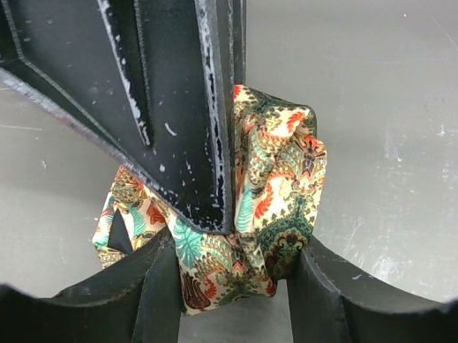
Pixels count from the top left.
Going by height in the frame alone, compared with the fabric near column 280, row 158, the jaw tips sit lower.
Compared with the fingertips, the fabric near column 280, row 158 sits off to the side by 0.014 meters to the right.
